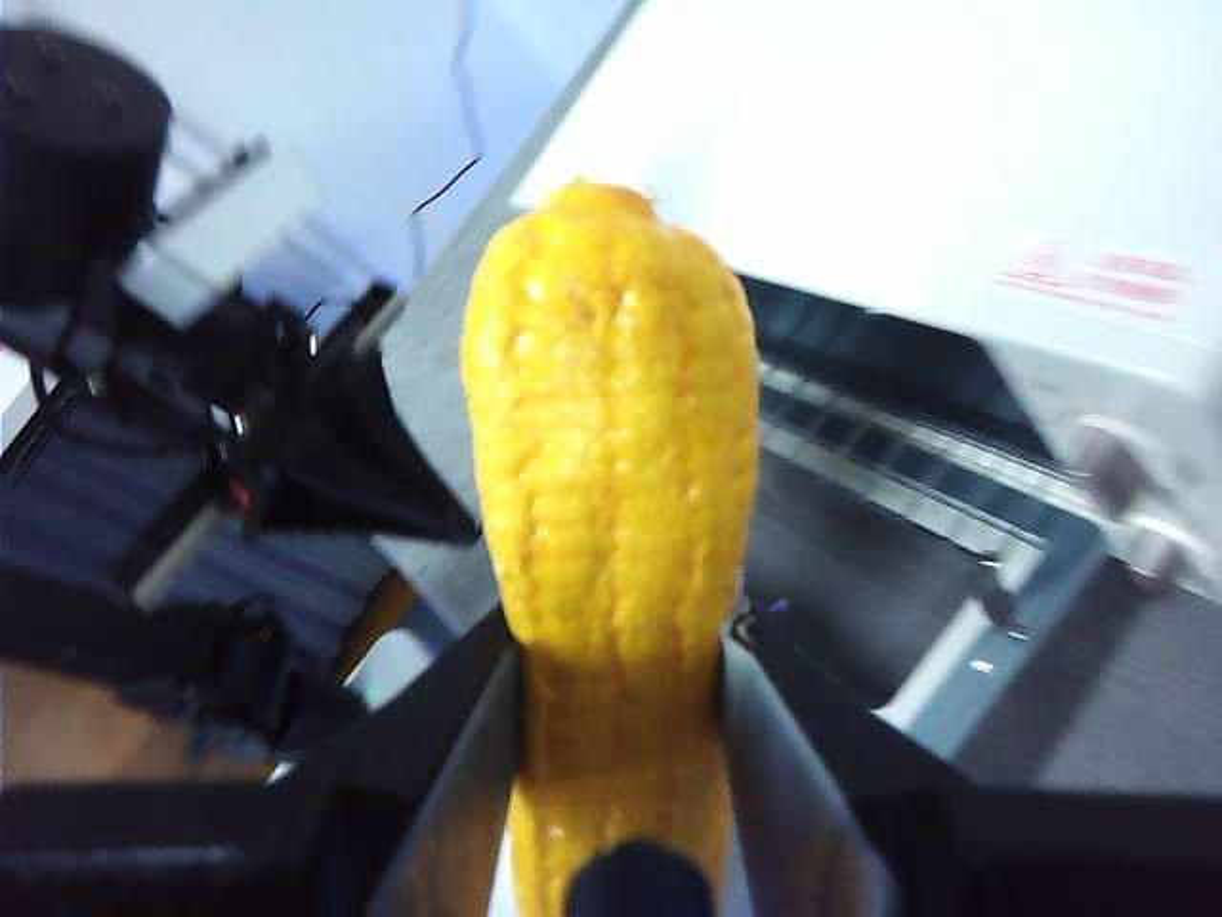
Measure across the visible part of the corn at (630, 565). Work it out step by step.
Actual span: about 8.8 cm
Endpoints: (590, 182), (659, 844)
Span in the image = sqrt((659 - 590)^2 + (844 - 182)^2) = 666 px
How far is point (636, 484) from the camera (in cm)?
10.3
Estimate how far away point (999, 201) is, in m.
0.28
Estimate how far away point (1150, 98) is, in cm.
26.0
